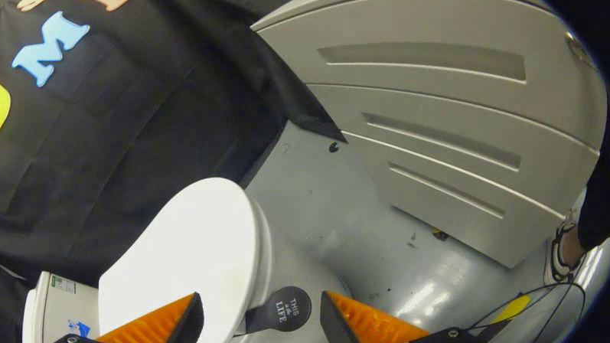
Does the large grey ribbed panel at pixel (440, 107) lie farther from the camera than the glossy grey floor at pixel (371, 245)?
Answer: no
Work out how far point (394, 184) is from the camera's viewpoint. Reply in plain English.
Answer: Estimated at 48.9 centimetres.
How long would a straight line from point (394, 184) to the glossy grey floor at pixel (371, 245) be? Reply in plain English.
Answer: I'd say 23.8 centimetres.
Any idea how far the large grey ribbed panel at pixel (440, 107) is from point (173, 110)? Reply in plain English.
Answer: approx 100.5 centimetres
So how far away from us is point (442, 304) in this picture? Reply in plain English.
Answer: Close to 43.6 centimetres.
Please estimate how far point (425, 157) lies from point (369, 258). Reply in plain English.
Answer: Best guess: 40.4 centimetres.
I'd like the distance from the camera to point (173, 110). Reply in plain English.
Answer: Somewhere near 92.5 centimetres.
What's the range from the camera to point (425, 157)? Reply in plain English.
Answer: Approximately 31.8 centimetres.
